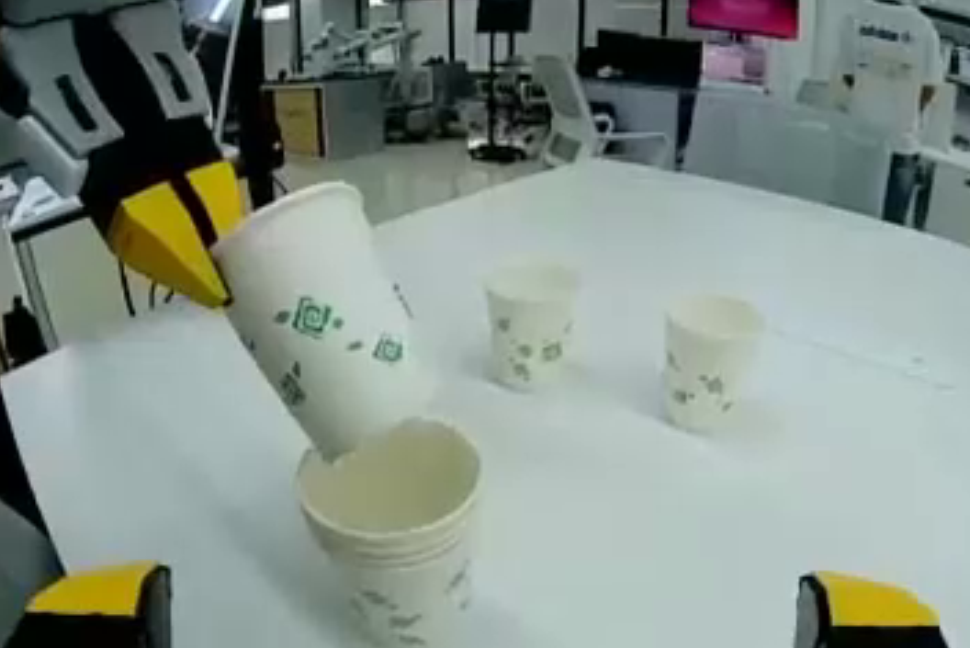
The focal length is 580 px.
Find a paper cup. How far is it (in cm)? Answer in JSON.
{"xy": [321, 312], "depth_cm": 18.5}
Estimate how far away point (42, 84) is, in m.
0.146
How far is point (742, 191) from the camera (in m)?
1.059
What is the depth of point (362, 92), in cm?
501.5
